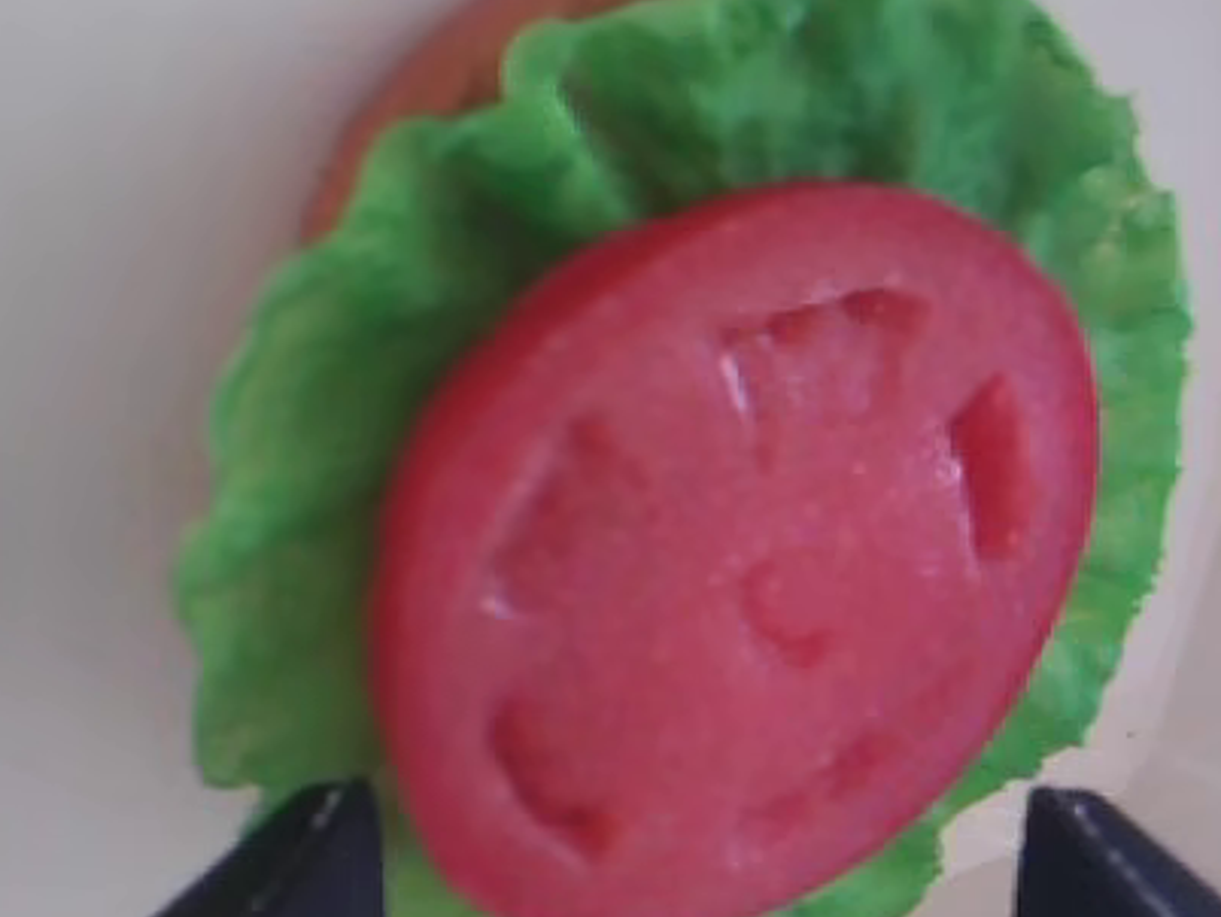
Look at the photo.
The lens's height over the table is 13 centimeters.
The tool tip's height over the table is 5 centimeters.
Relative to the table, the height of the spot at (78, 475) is 0 centimeters.
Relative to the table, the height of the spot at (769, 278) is 3 centimeters.
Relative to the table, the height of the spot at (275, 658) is 2 centimeters.
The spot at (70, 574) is 0 centimeters above the table.
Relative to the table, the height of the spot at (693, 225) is 3 centimeters.
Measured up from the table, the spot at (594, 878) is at 3 centimeters.
